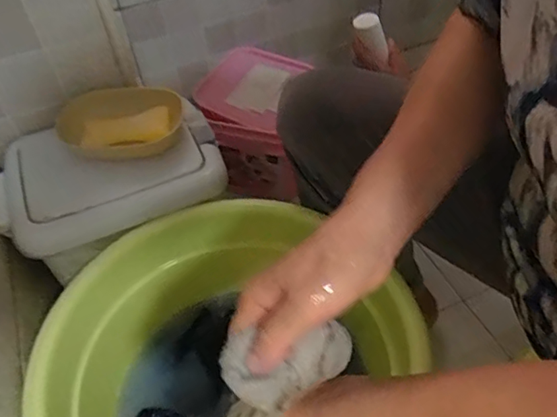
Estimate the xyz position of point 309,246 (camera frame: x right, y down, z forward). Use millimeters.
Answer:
(18, 22, 294)

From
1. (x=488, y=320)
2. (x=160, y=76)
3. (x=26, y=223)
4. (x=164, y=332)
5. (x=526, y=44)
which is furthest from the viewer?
(x=160, y=76)

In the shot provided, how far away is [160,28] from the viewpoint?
100.8 cm

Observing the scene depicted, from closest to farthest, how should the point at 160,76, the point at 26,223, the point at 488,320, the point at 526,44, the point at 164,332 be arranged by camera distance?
the point at 526,44 < the point at 26,223 < the point at 164,332 < the point at 488,320 < the point at 160,76

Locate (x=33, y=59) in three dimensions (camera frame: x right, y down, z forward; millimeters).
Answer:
(-290, -176, 590)

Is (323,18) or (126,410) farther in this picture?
(323,18)

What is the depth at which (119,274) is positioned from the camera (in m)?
0.538

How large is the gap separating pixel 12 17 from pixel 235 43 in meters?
0.586

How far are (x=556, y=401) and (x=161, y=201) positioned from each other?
436 millimetres

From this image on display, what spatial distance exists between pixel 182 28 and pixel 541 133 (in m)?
0.887

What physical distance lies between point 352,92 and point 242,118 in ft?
1.189

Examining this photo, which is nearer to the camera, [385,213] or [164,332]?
[385,213]

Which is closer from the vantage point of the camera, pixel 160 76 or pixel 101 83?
pixel 101 83

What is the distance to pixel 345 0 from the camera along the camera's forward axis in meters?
1.106

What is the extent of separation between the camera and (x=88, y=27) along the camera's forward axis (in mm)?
611

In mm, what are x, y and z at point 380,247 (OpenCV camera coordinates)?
(61, 23, 301)

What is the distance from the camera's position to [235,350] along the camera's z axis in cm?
29.6

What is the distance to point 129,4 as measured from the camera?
0.954 meters

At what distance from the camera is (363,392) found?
0.337 m

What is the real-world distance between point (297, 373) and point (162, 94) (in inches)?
17.37

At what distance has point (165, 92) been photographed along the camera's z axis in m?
0.627

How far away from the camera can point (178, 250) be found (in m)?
0.573

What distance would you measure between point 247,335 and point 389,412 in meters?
0.101
